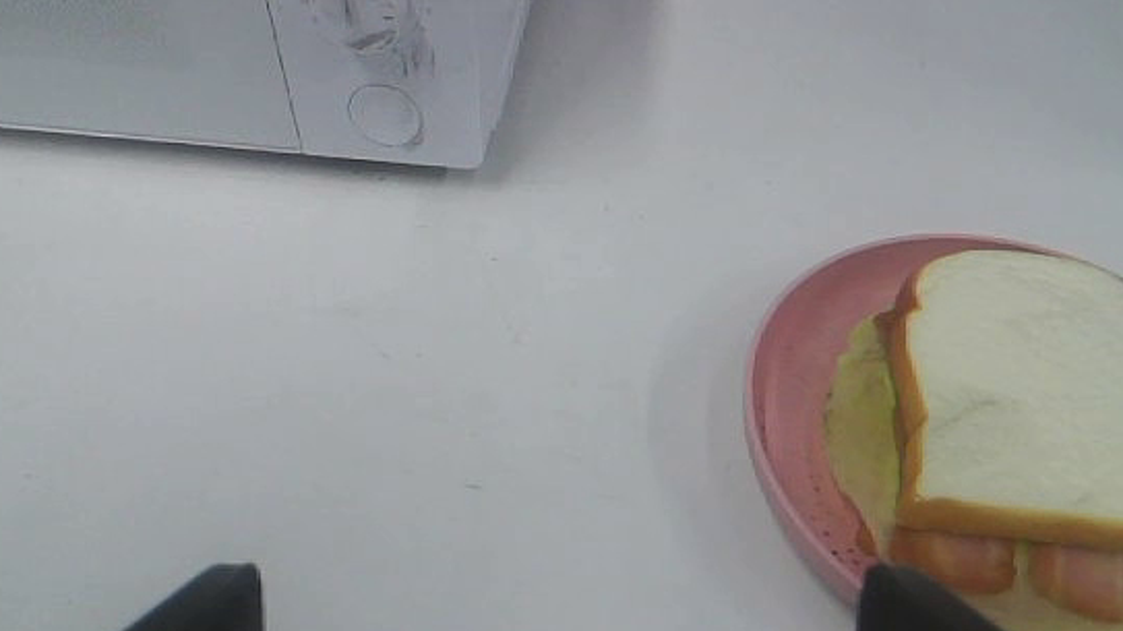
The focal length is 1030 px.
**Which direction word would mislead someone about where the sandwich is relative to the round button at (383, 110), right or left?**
left

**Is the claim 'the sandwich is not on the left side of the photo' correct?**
yes

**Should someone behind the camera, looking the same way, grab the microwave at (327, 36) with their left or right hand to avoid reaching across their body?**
left

